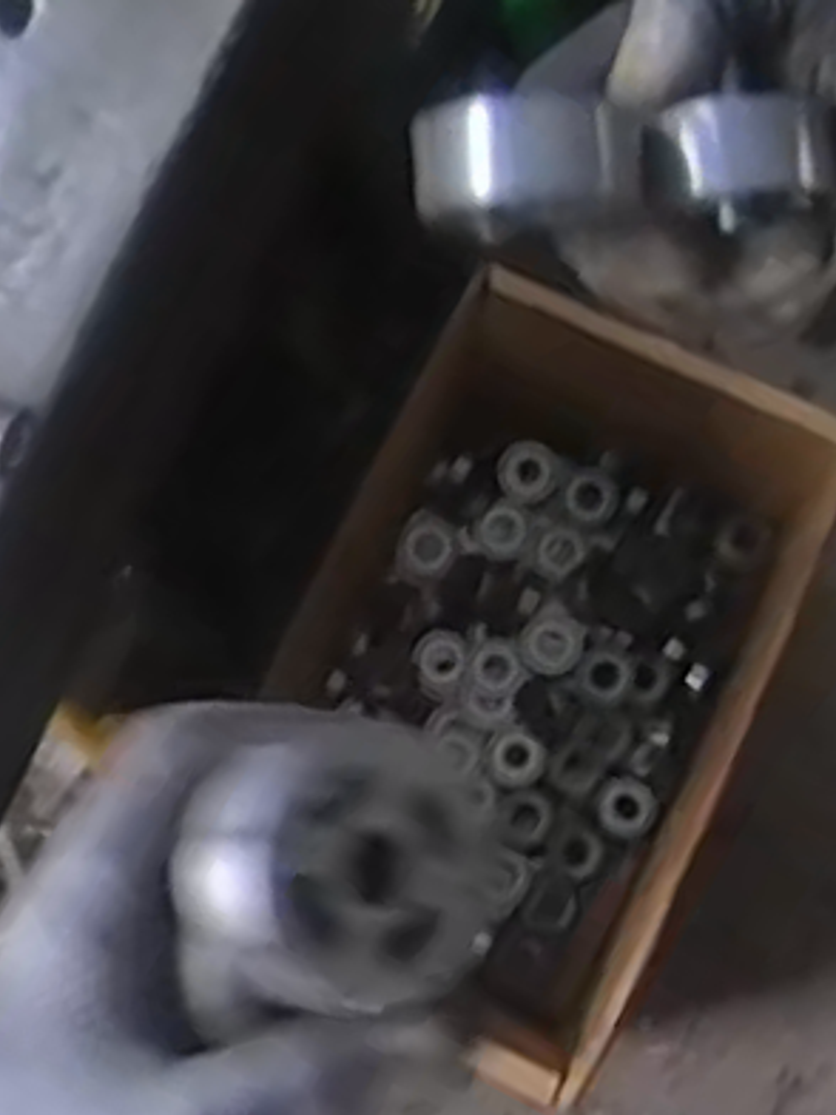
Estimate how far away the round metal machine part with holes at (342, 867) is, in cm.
30.5
